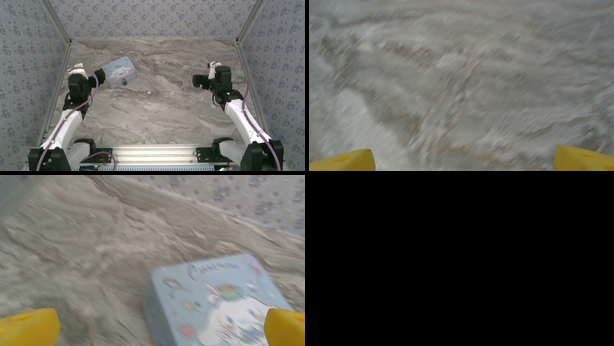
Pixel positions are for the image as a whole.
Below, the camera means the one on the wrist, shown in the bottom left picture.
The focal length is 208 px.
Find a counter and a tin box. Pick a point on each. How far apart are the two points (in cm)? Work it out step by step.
Counter: at (66, 247), depth ≈ 32.7 cm
Tin box: at (219, 310), depth ≈ 23.6 cm
Offset in the image plane ≈ 22.7 cm
Depth offset = 32.7 - 23.6 = 9.1 cm
Straight-line distance = √(offset in the image plane² + depth offset²) = √(22.7² + 9.1²) = 24.5 cm
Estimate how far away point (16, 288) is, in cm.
26.5
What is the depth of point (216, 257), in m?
0.405
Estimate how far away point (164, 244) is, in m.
0.390
